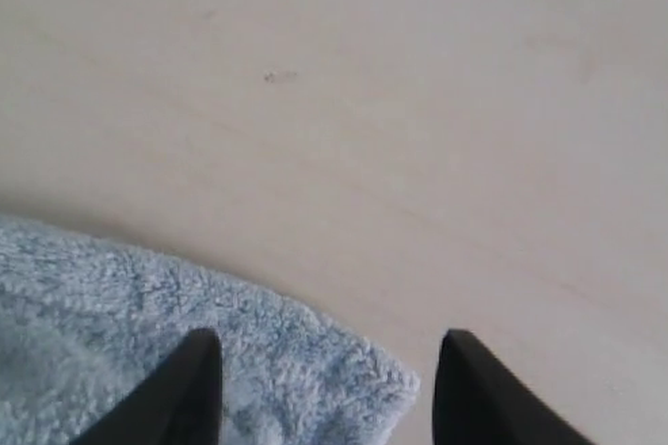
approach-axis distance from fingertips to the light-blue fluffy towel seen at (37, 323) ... 4.9 centimetres
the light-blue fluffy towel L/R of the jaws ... left
